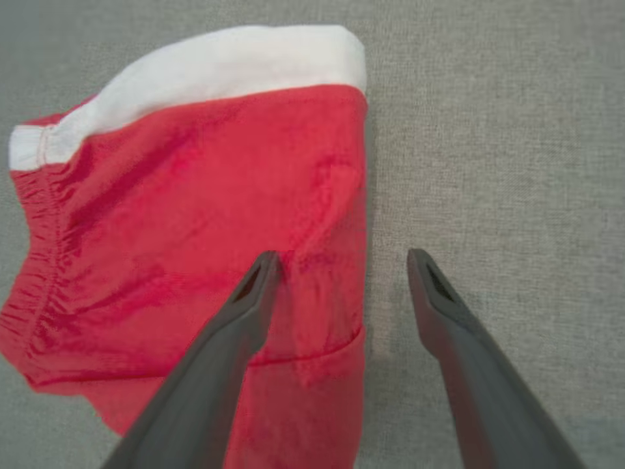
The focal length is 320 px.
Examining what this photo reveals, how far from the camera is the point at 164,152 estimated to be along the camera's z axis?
13.0 cm

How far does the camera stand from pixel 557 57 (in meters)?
0.142

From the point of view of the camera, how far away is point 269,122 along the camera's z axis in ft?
0.396

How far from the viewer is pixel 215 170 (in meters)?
0.127

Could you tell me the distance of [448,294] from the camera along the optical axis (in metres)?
0.085

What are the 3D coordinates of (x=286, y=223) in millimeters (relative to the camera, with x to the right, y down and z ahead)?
(-10, -4, 119)

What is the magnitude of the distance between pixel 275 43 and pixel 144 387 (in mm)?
141

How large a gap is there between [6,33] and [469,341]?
1.302ft

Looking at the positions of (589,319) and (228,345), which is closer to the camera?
(228,345)

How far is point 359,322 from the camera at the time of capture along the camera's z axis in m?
0.122

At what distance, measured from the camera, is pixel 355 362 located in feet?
0.391

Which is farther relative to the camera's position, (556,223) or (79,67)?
(79,67)

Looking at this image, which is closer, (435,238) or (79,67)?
(435,238)

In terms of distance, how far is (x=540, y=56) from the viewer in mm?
144

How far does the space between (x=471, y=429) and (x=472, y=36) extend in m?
0.174

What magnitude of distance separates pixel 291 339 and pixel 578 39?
0.190 metres

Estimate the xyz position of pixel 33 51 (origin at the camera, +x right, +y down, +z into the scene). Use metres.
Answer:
(-0.212, -0.139, 0.243)
